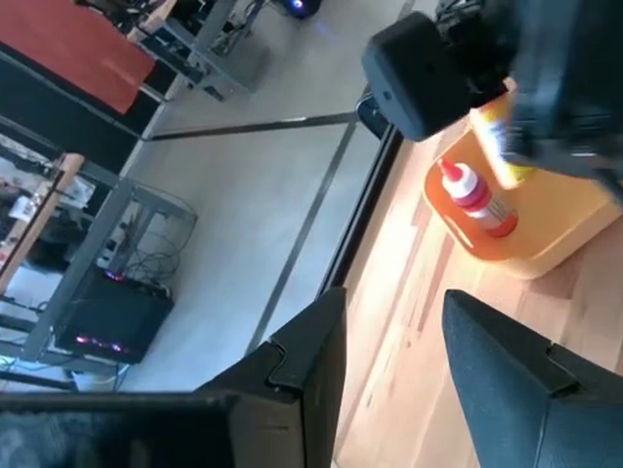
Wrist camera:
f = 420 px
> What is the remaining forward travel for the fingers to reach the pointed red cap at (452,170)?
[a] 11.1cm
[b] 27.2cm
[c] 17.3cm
[b]
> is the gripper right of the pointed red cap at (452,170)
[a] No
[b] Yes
[a]
